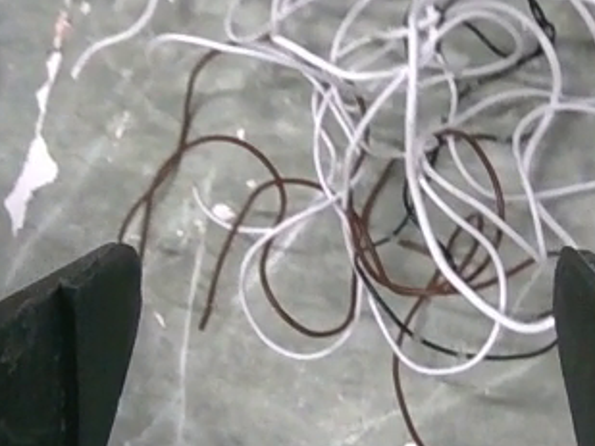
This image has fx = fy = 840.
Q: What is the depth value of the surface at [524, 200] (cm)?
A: 26.6
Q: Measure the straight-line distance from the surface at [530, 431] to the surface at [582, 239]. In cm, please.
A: 6.5
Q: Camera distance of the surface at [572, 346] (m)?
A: 0.131
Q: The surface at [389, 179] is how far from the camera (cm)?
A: 28.2
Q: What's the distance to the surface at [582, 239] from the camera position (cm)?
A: 26.0
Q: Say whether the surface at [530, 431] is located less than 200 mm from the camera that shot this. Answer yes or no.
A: No
